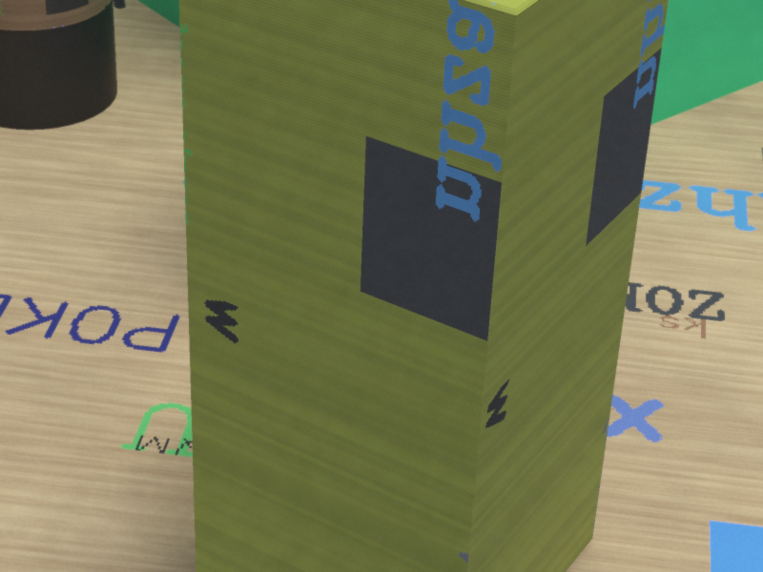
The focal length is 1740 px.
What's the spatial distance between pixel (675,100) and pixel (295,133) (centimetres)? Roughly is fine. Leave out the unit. 34
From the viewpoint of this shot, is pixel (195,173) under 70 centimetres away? yes
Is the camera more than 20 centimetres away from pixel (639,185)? yes
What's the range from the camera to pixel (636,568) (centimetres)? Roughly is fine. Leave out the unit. 46
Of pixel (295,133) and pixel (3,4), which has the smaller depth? pixel (295,133)
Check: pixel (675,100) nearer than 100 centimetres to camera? yes
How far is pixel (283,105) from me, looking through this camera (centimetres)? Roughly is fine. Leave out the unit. 35
